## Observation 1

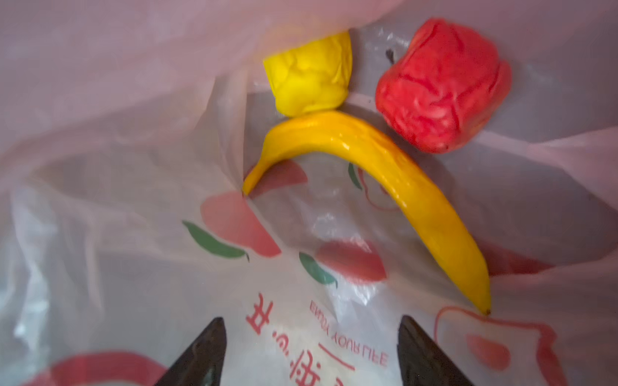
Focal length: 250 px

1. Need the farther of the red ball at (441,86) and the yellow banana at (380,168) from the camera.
Of the red ball at (441,86) and the yellow banana at (380,168), the one with the larger depth is the yellow banana.
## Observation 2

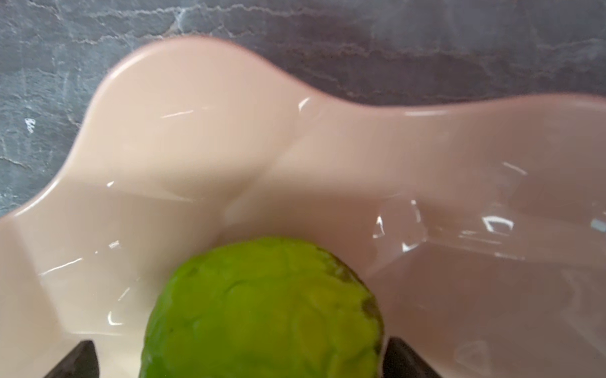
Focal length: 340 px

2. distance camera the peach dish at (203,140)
From the lens, the peach dish at (203,140) is about 8.0 centimetres away.
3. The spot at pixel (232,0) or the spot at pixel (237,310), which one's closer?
For the spot at pixel (237,310) versus the spot at pixel (232,0), closer to the camera is the spot at pixel (237,310).
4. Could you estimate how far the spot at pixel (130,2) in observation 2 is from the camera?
The image puts the spot at pixel (130,2) in observation 2 at a depth of 12.4 centimetres.
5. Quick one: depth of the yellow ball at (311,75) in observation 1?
Measured from the camera, the yellow ball at (311,75) in observation 1 is 17.2 centimetres away.
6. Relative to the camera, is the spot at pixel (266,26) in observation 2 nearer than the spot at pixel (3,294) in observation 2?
No.
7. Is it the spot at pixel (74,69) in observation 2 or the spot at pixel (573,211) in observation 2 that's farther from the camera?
Seen from the camera, of the spot at pixel (74,69) in observation 2 and the spot at pixel (573,211) in observation 2 the further one is the spot at pixel (74,69) in observation 2.
